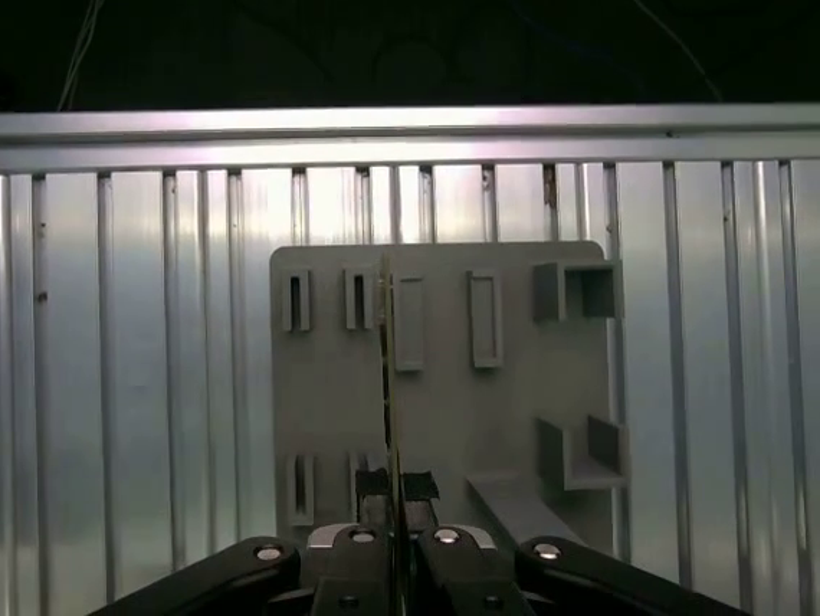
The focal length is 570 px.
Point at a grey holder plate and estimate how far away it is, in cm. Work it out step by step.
Position in the image: (446, 315)
Edges: (275, 401), (607, 394)
Apparent span = √((607 − 275)² + (401 − 394)²) = 332 px
True span ≈ 20.5 cm
Distance = focal length × true span ÷ apparent span = 570 × 20.5 ÷ 332 = 35.2 cm
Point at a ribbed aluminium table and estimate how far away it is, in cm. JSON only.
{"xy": [115, 356], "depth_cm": 34.5}
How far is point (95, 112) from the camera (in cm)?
34.8
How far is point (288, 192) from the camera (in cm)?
35.4
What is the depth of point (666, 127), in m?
0.37
